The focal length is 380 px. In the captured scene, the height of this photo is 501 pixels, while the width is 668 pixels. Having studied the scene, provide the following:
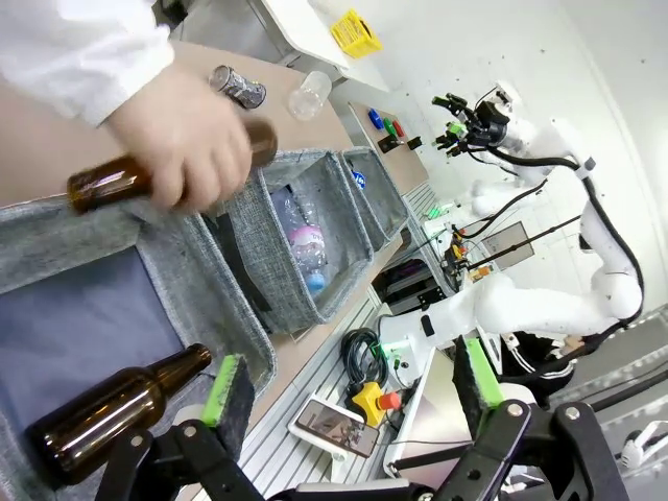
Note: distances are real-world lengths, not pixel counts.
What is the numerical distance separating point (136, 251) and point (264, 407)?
9.27 inches

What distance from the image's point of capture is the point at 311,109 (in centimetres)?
84.6

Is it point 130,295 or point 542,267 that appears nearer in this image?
point 130,295

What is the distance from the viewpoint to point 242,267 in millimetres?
430

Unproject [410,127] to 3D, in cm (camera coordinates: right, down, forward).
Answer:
(67.3, -114.2, 318.1)

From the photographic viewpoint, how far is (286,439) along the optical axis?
0.609m

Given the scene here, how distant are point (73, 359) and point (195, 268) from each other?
16.6cm

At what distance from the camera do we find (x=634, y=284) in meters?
0.634

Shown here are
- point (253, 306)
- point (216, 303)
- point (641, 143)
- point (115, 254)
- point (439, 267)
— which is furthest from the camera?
point (641, 143)

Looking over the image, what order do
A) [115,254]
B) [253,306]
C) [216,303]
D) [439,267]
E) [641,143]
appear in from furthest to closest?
[641,143], [439,267], [253,306], [216,303], [115,254]

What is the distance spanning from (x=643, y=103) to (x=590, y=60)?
1.995 feet

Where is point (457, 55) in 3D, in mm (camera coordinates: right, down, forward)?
(1049, -1715, 2803)

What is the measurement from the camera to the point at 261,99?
0.675 m

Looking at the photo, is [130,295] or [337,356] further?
[337,356]

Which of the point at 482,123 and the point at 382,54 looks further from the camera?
the point at 382,54

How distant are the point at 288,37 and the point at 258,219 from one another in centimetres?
95.4

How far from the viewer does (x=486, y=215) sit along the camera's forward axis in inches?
73.52

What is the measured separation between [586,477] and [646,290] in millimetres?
4134

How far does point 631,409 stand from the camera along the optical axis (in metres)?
2.277

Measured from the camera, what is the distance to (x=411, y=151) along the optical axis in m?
2.543

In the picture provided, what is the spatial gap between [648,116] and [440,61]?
1.946 m

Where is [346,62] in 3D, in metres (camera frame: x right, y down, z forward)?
(0.054, -0.939, 1.664)

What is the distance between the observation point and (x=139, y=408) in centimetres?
25.6
